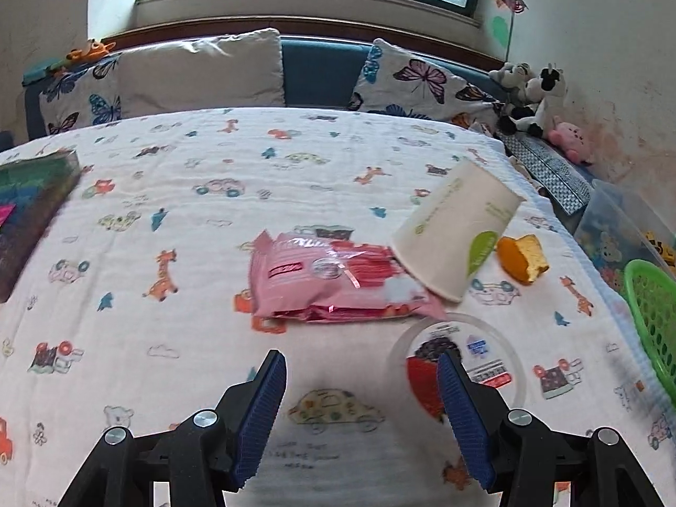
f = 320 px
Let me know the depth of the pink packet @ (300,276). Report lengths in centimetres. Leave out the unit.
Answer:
19.0
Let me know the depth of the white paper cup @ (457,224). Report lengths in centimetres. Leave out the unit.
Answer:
19.4
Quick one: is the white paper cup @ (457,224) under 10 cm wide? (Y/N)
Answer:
Y
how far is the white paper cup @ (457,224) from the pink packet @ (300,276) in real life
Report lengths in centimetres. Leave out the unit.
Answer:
10.2
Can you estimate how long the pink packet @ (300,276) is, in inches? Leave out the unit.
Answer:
4.2
